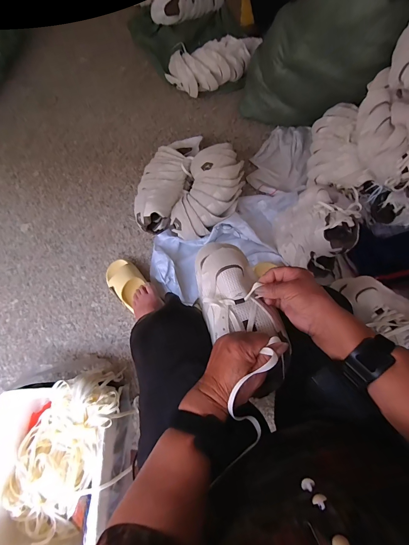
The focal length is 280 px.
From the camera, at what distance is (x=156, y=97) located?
4.219ft

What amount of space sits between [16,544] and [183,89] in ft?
5.143

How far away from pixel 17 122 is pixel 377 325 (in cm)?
153.4

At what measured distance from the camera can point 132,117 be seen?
123.7 centimetres

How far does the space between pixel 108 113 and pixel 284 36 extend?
774mm

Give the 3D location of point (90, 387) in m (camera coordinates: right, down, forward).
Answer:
(-0.256, 0.260, 0.635)

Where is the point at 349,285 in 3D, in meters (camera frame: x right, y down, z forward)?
(0.344, 0.031, 0.671)

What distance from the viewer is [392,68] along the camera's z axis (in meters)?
0.687

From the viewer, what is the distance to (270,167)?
3.612ft

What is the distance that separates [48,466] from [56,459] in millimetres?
19

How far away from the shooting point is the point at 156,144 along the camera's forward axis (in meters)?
1.174

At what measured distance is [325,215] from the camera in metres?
0.734

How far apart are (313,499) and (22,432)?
2.437 ft

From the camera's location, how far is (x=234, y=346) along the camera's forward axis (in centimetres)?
33.9

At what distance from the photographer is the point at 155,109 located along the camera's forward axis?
4.117ft

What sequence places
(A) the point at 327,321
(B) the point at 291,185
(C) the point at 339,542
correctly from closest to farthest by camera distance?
(C) the point at 339,542, (A) the point at 327,321, (B) the point at 291,185

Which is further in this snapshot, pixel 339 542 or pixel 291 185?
pixel 291 185

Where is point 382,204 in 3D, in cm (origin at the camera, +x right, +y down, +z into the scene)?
(54.5, -20.7, 86.1)

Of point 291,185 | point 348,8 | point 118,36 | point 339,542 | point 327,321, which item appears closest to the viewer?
point 339,542

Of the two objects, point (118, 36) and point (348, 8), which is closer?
point (348, 8)

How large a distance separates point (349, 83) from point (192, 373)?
96.1 cm

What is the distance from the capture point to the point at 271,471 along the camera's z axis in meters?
0.295

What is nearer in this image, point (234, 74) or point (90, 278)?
point (90, 278)
